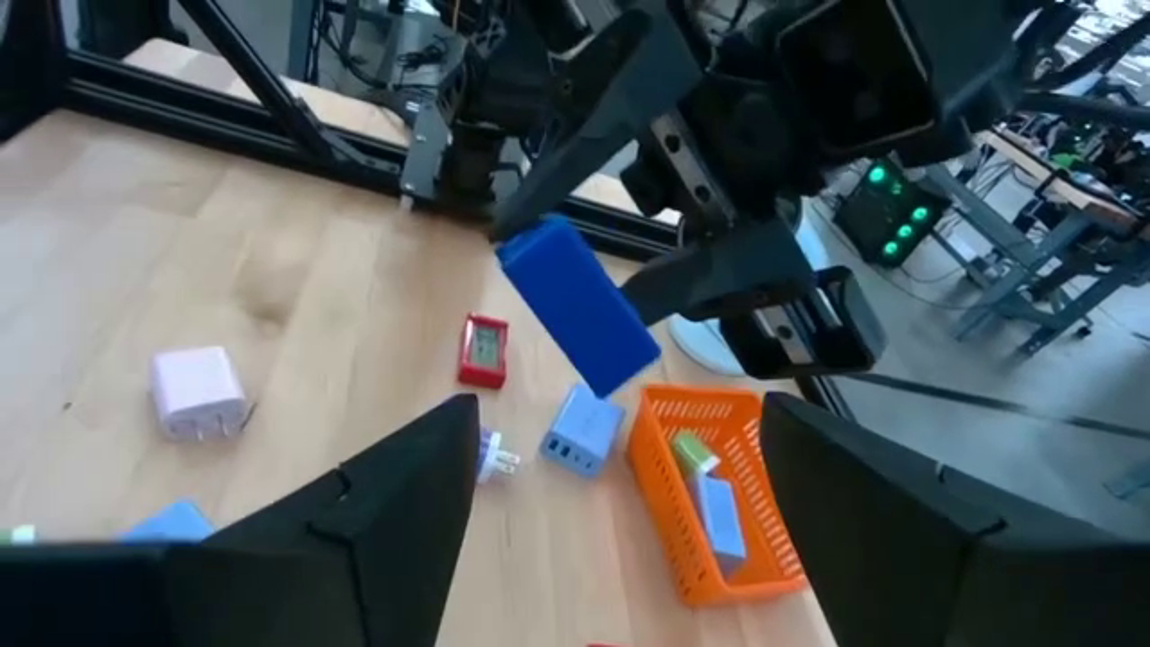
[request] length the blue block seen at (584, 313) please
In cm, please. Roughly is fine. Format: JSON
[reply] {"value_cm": 4}
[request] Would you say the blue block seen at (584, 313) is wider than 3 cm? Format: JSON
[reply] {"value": false}
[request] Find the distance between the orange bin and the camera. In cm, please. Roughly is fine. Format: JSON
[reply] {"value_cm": 47}
